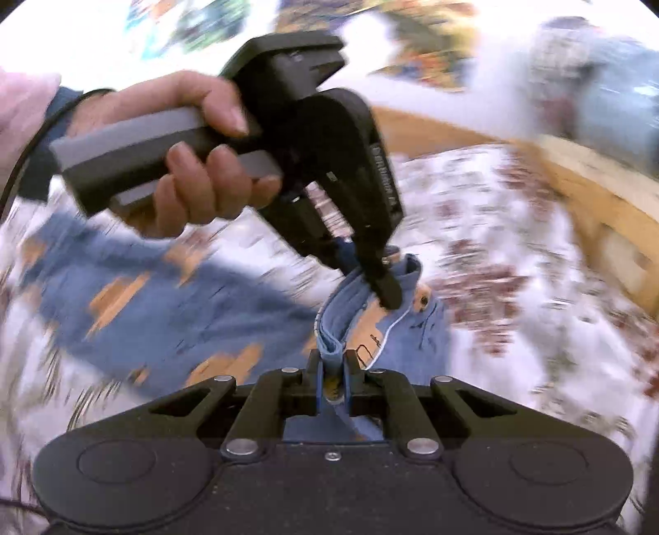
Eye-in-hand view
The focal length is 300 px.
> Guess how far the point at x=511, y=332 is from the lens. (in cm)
31.2 centimeters
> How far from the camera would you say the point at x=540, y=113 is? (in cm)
56.7 centimeters
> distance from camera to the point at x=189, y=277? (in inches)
12.6 inches
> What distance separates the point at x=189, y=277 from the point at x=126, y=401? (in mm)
161 millimeters
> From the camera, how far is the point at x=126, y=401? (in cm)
19.6 centimeters
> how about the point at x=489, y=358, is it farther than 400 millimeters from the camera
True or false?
False
